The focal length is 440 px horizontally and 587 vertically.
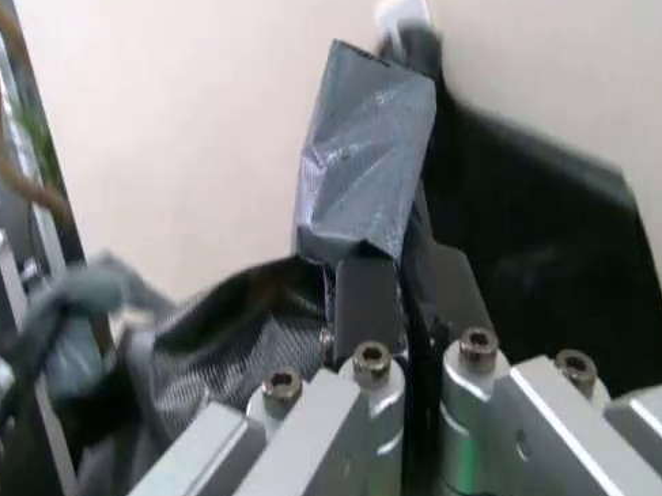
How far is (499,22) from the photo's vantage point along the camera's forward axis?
1.118ft

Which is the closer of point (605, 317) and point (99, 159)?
point (605, 317)

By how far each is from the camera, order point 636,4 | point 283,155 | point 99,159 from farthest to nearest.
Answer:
point 99,159, point 283,155, point 636,4

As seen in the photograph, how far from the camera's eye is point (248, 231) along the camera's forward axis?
518 millimetres

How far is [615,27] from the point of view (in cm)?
29.8

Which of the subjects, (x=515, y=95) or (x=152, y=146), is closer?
(x=515, y=95)

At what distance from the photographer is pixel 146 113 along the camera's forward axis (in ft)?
1.943

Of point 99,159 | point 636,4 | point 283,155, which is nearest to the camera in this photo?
point 636,4

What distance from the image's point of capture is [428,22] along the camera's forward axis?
14.62 inches

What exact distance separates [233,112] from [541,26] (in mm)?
329

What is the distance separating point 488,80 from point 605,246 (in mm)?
131

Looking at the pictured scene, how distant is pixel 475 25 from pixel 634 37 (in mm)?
112

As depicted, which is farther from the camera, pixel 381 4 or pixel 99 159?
pixel 99 159

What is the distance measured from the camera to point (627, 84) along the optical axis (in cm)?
29.8

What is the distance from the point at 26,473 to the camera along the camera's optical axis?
103.3 cm

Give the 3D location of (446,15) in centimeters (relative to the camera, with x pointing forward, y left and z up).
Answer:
(36.4, -9.7, 14.6)

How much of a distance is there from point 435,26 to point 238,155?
0.249 m

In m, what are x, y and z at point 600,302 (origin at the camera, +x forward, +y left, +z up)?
(0.331, -0.206, -0.031)

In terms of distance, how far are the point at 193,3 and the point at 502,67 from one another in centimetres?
36.4

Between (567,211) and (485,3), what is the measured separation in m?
0.139

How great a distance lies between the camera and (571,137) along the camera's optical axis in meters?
0.322

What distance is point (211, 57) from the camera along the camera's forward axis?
1.698ft

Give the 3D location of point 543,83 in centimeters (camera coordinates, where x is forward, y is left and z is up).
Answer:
(32.8, -16.2, 9.4)
